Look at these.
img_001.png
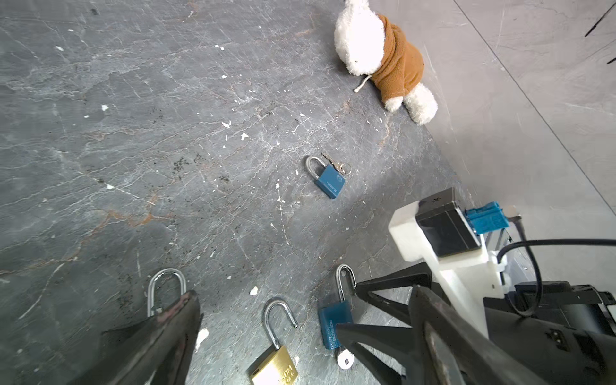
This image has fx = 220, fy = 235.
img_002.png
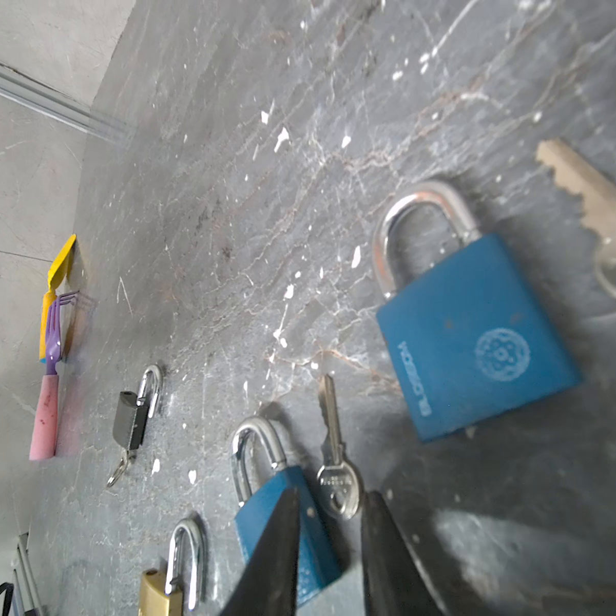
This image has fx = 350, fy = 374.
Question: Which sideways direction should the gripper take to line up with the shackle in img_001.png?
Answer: left

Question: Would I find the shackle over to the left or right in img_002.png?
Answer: right

